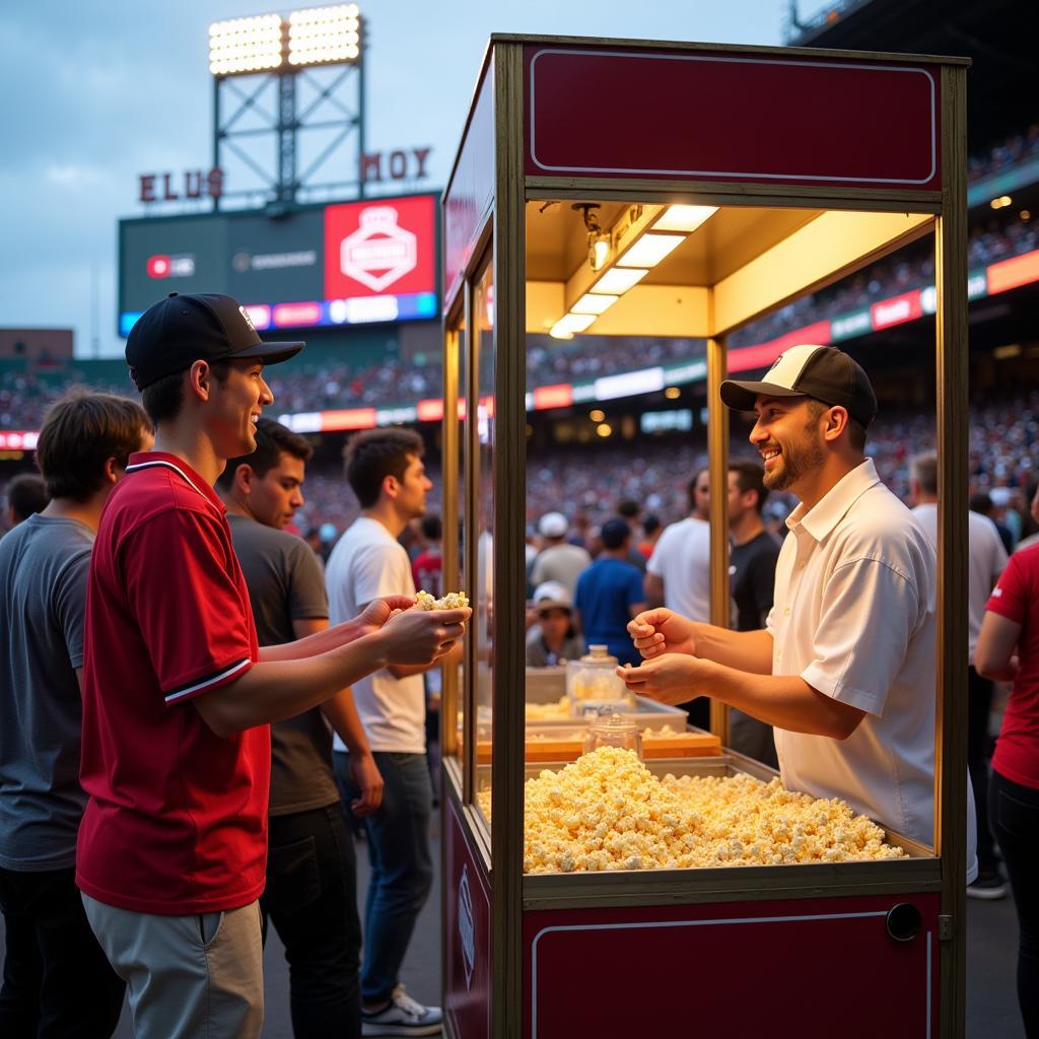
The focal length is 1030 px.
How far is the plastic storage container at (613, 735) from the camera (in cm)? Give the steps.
Edges: (585, 736), (641, 736)
Real size ≈ 15.2 cm
Size in pixels = 641 − 585 = 56 px
Distance = focal length × real size / size in pixels = 1030 × 15.2 / 56 = 279.6 cm
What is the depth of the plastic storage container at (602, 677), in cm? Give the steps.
Edges: (598, 645), (598, 713)
Real size ≈ 25.8 cm
Size in pixels = 713 − 645 = 68 px
Distance = focal length × real size / size in pixels = 1030 × 25.8 / 68 = 390.8 cm
